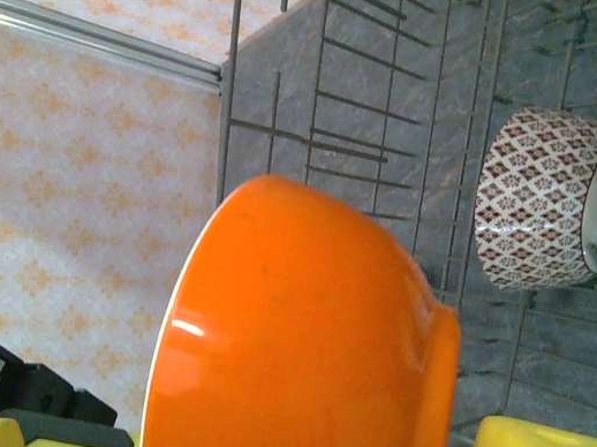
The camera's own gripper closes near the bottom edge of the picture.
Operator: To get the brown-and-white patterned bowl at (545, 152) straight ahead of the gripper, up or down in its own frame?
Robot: up
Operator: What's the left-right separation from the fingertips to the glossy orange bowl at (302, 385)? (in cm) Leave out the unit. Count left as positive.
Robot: -1.0
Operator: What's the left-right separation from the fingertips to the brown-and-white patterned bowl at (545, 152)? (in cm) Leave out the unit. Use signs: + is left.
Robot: -16.1
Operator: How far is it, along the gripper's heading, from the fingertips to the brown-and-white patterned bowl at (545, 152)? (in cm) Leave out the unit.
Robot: 17.6
